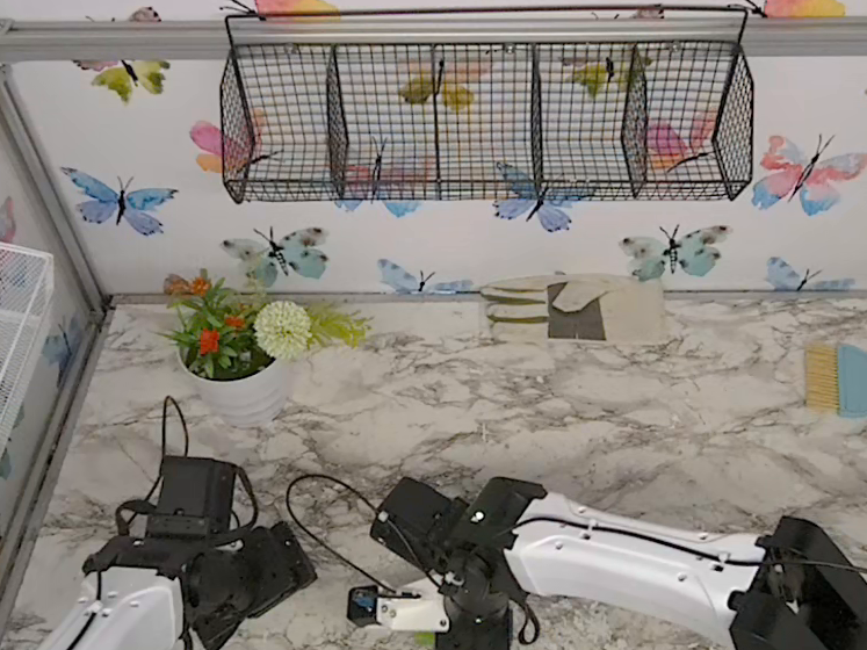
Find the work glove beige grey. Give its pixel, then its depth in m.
(614, 308), 1.226 m
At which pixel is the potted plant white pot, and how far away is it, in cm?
(260, 394), 104.7 cm
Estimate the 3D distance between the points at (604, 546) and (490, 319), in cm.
64.4
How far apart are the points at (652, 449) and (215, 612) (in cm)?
56.3
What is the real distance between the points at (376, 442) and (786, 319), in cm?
59.4
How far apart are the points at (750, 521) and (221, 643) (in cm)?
59.7
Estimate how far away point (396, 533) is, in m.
0.730
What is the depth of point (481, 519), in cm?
65.5
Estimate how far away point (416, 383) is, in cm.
114.2
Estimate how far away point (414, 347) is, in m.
1.182
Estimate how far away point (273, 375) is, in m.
1.006
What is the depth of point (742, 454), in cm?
107.6
